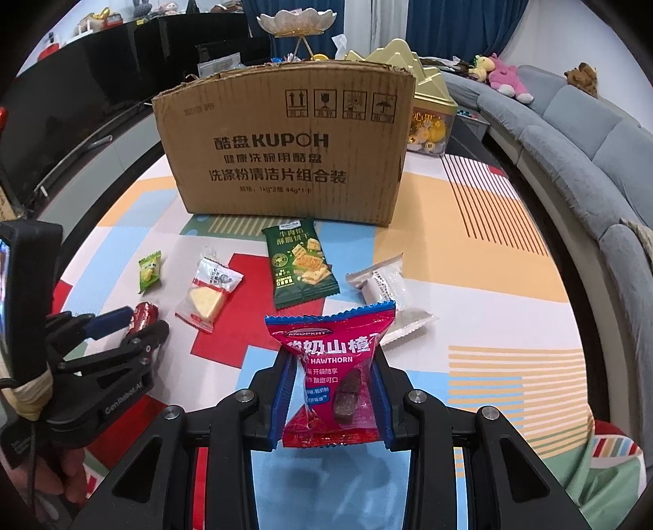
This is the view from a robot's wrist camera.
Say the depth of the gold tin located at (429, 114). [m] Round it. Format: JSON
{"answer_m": 0.30}
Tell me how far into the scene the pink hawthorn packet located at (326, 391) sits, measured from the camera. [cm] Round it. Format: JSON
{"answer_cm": 10}
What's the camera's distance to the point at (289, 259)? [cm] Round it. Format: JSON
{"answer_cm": 21}
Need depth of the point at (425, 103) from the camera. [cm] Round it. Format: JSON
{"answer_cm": 28}
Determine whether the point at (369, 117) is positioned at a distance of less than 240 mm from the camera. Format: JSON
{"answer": true}
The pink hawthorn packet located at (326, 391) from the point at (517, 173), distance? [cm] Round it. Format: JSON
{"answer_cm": 148}
